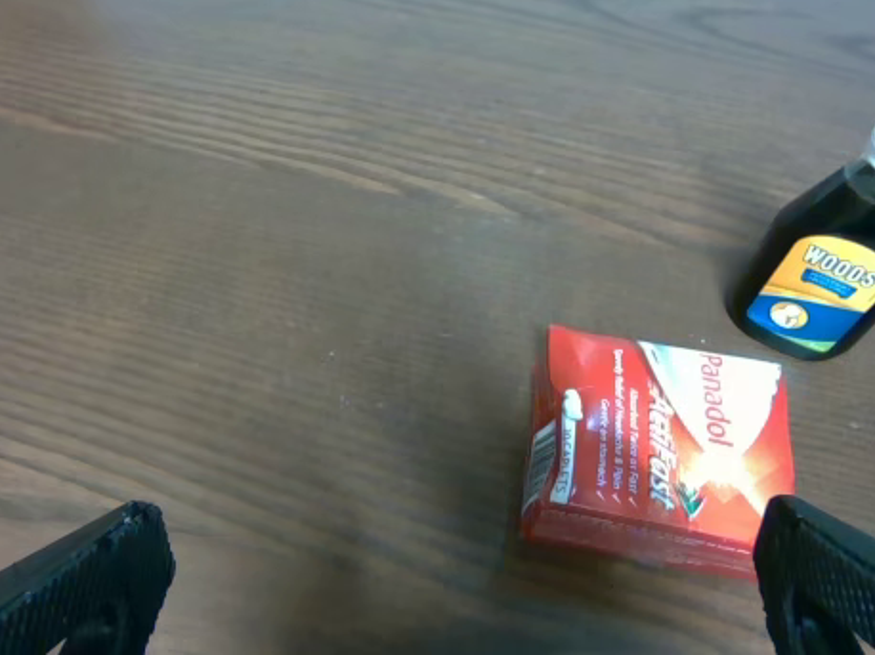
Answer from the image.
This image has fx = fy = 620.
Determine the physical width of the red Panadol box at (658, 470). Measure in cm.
Maybe 8.3cm.
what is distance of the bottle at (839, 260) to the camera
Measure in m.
Approximately 0.221m.
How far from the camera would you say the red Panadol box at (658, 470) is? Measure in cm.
Roughly 19.3cm from the viewpoint.
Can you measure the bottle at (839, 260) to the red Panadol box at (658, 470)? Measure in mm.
roughly 105mm
